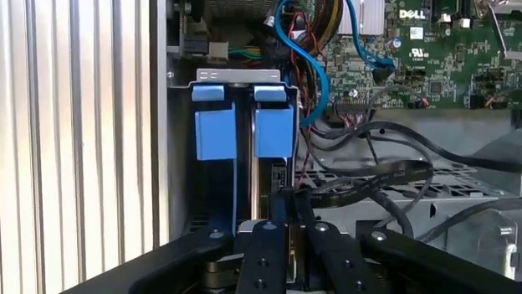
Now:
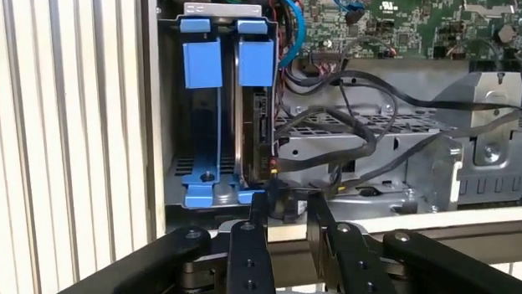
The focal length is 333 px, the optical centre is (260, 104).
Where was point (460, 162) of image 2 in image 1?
[514, 245]
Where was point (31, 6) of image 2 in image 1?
[53, 58]
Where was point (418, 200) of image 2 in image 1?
hidden
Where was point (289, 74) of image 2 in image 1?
[312, 127]
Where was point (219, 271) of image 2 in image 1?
on the gripper
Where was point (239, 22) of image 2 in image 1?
[256, 88]
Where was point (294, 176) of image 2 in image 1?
hidden
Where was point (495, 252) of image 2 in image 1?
out of view
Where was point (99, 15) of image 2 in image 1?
[118, 66]
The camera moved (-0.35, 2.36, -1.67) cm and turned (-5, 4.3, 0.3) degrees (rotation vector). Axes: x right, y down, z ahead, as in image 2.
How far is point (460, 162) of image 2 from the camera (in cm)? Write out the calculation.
Same point in image 1: (514, 245)
Lens distortion: small
Corrected for the turn = (514, 245) rotated by (5, -4.3, -0.3) degrees = (470, 205)
Disparity in y = 205 - 162 = 43 px
Pixels from centre = 205 - 104 = 101 px
Depth = (focal length · move down - pixels from centre · move ahead) / disparity = (333 · 2.36 - 101 · (-1.67)) / 43 = (785.88 - (-168.67)) / 43 = 954.55 / 43 = 22.2 cm
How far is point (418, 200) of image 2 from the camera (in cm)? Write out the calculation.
Same point in image 1: hidden, so can't triangulate
Depth by eye ≈ 25.5 cm
